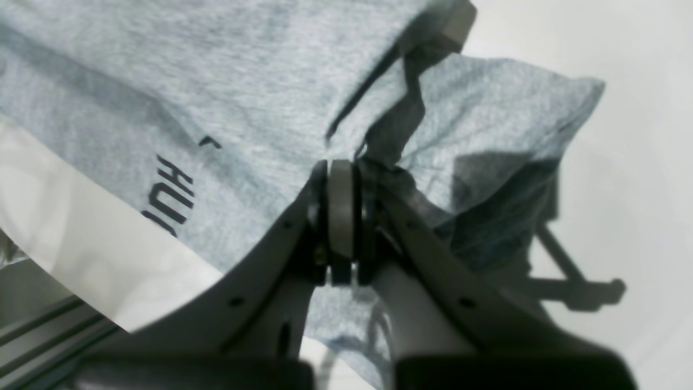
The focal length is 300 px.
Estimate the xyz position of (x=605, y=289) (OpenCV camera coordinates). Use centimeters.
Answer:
(14.5, 5.3, 16.5)

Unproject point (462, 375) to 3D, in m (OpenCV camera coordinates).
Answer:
(0.015, 0.024, 0.039)

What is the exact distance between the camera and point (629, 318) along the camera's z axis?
0.165 m

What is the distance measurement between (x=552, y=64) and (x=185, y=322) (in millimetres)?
194

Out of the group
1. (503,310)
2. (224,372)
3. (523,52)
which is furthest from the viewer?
(523,52)

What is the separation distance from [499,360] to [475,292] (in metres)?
0.024

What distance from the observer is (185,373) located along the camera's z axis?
3.8cm

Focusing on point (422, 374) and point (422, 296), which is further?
point (422, 296)

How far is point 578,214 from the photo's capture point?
0.162 meters

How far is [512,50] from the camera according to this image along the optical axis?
15.9cm

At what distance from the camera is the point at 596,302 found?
168 millimetres

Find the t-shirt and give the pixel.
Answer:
(243, 82)

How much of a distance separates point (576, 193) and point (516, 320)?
142mm

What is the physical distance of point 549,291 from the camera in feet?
0.567

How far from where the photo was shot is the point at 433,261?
0.236 feet

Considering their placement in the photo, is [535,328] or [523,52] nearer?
[535,328]

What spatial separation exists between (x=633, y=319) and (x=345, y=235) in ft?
0.612

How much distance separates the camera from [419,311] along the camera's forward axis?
0.228 feet
